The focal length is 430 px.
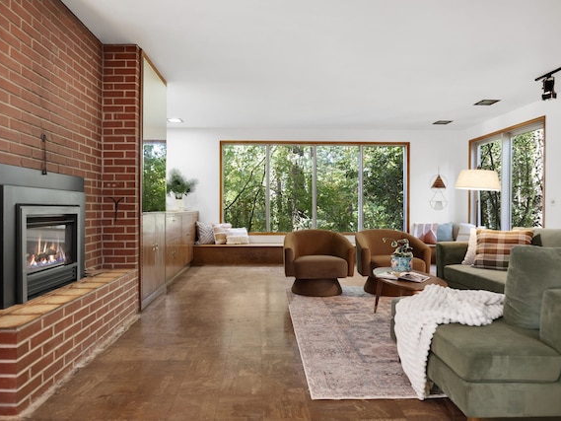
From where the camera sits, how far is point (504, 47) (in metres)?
4.08

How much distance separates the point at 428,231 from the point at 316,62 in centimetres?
475

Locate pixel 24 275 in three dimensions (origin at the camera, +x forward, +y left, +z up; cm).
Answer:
(255, 155, -39)

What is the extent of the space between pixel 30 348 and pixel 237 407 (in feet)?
3.71

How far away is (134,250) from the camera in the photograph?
4000mm

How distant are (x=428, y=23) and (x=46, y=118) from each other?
3032 mm

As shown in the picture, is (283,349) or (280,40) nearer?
(283,349)

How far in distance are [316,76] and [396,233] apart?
2206 millimetres

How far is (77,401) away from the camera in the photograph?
2282 millimetres

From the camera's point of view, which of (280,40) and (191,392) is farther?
(280,40)

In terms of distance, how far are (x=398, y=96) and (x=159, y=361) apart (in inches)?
181

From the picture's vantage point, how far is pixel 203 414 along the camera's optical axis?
216 centimetres

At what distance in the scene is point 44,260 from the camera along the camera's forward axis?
2.91 meters

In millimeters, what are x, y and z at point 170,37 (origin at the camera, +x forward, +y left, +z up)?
(3823, 991, 1547)

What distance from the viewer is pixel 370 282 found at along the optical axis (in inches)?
206

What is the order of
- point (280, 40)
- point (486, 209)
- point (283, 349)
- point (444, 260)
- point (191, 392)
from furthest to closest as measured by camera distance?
point (486, 209)
point (444, 260)
point (280, 40)
point (283, 349)
point (191, 392)

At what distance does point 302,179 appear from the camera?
27.9 feet

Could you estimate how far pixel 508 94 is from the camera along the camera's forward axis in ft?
18.8

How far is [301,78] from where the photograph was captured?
502 cm

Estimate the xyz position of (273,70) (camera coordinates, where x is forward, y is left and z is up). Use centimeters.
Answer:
(472, 8, 154)

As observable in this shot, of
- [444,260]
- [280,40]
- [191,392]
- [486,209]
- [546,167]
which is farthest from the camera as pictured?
[486,209]

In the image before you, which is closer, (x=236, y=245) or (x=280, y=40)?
(x=280, y=40)

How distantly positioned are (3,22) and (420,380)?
313 cm
